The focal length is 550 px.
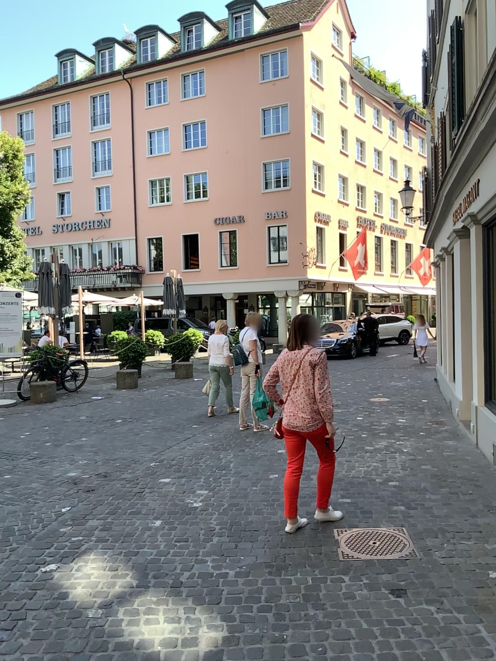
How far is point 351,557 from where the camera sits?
3.52 meters

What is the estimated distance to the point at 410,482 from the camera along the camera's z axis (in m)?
4.94

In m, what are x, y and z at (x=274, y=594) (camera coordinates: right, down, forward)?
(0.14, 1.49, 3.11)

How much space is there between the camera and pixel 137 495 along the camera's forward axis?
4.95 meters

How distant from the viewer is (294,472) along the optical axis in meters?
4.15

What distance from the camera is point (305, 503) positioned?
4.53 m

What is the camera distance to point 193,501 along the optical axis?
4762 millimetres

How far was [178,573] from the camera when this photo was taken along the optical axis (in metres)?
3.43

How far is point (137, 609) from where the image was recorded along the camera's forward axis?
3.02 meters

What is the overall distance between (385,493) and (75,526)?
254 centimetres

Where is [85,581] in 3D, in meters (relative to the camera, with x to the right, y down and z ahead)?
(-1.00, 1.54, 3.37)

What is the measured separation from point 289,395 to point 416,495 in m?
1.53

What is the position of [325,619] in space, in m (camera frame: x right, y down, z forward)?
(0.39, 1.48, 2.81)

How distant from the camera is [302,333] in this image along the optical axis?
4152mm
